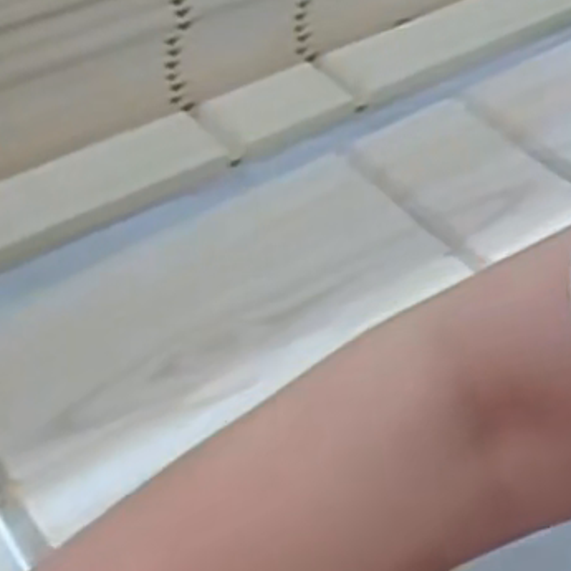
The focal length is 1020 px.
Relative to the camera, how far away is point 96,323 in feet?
1.841

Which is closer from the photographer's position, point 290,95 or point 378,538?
point 378,538

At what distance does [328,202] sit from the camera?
2.032 ft

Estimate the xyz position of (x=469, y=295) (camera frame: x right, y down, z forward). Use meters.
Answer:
(0.053, 0.003, 0.292)

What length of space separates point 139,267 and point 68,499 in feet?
0.506

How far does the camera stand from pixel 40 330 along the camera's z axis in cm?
56.0

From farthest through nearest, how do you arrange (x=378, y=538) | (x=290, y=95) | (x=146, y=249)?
1. (x=290, y=95)
2. (x=146, y=249)
3. (x=378, y=538)

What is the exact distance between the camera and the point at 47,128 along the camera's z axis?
25.24 inches

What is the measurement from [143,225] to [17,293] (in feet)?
0.274

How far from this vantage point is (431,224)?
601 millimetres

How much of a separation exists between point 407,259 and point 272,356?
107 millimetres

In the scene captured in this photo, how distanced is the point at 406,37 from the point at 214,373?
1.064 ft

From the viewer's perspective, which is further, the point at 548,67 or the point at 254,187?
the point at 548,67

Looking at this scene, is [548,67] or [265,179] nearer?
[265,179]

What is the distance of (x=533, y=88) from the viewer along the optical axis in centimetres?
68.7

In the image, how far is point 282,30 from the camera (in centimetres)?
69.2

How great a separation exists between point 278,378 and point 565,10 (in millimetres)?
391

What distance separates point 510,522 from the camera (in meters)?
0.299

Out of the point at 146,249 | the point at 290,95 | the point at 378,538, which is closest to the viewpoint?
the point at 378,538

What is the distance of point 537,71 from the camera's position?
703 mm

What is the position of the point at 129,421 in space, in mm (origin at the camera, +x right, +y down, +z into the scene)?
(-76, 67, 509)

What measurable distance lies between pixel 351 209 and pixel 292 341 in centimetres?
11.0

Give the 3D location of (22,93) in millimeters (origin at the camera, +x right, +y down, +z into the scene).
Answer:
(-155, -114, 618)
